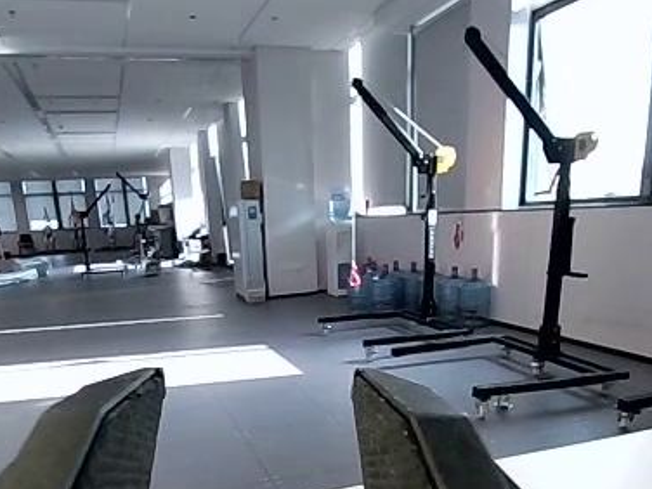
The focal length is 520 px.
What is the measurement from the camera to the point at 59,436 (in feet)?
0.20

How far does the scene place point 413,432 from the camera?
7.0 cm

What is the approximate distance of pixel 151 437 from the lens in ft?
0.27

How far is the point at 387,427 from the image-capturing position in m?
0.08

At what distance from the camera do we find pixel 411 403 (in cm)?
7.6

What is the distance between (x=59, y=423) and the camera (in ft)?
0.21

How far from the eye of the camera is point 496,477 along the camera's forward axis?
63 mm

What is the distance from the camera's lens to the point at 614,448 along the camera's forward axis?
24.75 inches

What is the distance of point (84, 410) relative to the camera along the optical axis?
68 millimetres
